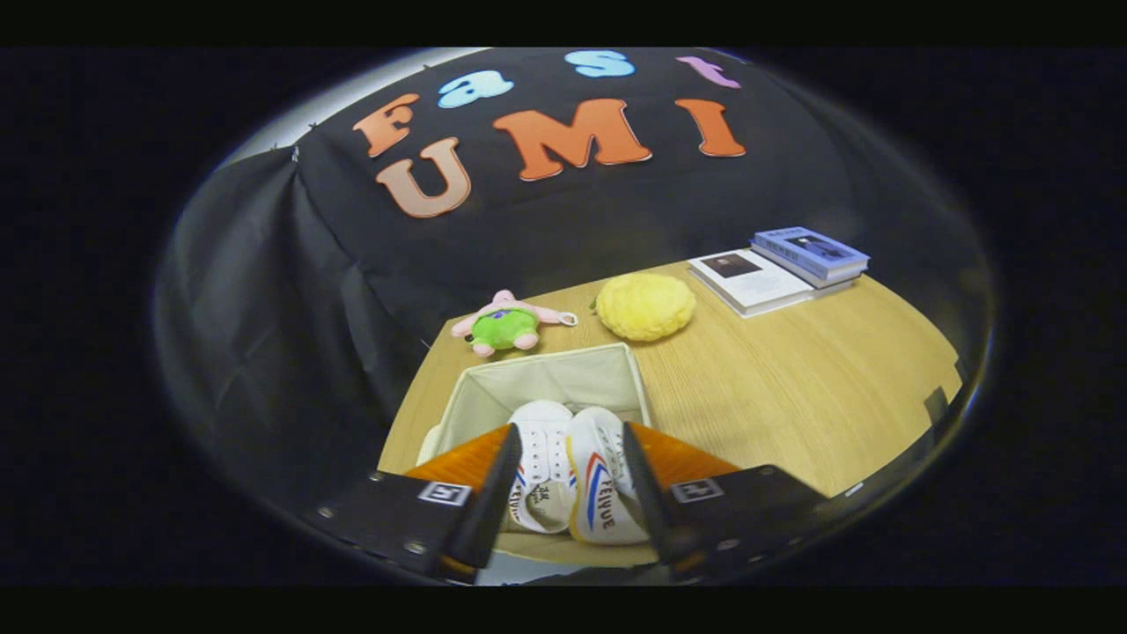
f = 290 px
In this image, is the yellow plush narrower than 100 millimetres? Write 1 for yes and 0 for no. 0
